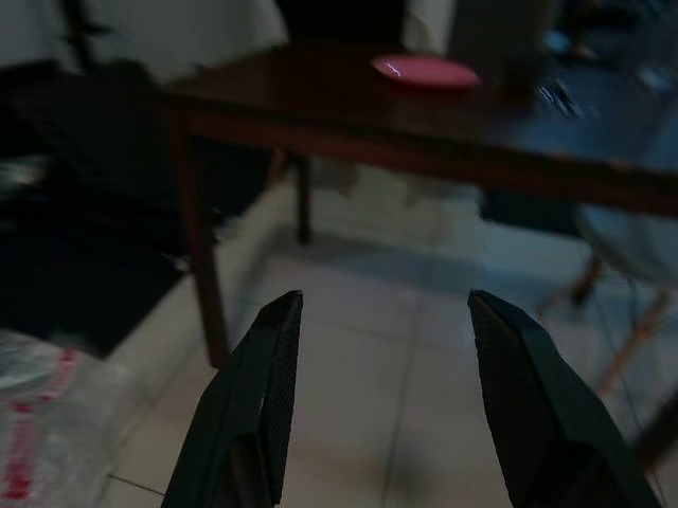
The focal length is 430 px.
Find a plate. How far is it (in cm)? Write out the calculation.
Location: (426, 71)
Edges: (373, 66), (479, 78)
Size in pixels = sqrt((479 - 373)**2 + (78 - 66)**2) = 107 px
Actual size ~ 21.3 cm
Distance from the camera = focal length * actual size / size in pixels = 430 * 21.3 / 107 = 85.6 cm
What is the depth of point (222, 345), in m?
0.97
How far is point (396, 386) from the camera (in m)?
1.01
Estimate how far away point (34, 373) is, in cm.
88.4
